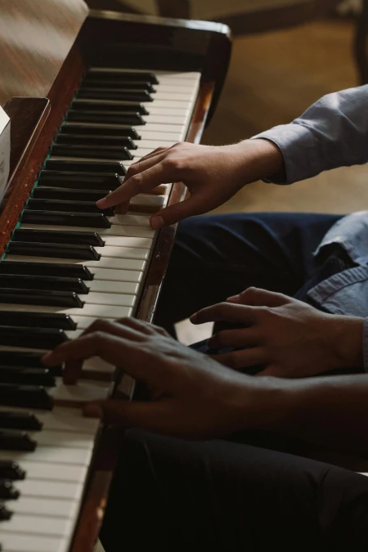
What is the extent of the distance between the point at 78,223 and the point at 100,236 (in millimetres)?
48

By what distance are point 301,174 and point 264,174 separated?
2.9 inches

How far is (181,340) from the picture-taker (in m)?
2.05

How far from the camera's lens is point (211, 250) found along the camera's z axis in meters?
1.48

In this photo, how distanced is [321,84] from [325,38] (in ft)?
1.52

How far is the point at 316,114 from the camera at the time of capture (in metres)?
1.40

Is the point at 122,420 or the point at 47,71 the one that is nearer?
the point at 122,420

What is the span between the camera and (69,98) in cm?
148

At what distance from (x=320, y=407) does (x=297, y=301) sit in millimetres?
235

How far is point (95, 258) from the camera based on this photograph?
116 cm

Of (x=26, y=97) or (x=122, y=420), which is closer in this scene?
(x=122, y=420)

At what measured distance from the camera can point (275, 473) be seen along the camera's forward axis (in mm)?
993

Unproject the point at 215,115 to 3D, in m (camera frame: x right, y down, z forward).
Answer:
(0.12, -0.63, 2.94)

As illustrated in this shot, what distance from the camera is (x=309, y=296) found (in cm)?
130

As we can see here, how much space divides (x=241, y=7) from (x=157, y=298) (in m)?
1.76

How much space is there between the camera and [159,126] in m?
1.44

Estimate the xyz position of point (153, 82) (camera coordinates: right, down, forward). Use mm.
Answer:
(-63, -401, 1556)

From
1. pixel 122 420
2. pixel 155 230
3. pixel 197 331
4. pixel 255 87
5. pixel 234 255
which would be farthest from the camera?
pixel 255 87

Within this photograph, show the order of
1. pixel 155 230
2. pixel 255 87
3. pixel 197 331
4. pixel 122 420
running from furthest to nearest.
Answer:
pixel 255 87
pixel 197 331
pixel 155 230
pixel 122 420

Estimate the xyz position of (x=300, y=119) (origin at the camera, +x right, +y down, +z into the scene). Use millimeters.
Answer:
(218, -292, 1408)

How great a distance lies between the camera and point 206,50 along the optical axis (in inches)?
62.8

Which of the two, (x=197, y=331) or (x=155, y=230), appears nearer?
(x=155, y=230)

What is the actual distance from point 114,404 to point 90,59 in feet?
3.05
